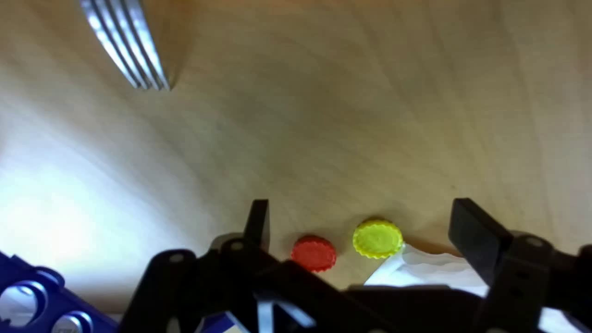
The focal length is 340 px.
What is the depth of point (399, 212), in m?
0.213
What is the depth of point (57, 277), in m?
0.226
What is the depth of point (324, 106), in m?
0.178
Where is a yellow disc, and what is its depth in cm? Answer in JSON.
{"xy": [378, 238], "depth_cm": 22.2}
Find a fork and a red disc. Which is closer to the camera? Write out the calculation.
Fork: at (124, 43), depth: about 15.6 cm
Red disc: at (314, 254), depth: about 23.9 cm
Depths: 15.6 < 23.9
Closer to the camera: fork
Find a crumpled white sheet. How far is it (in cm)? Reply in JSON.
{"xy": [429, 268], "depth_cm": 21.7}
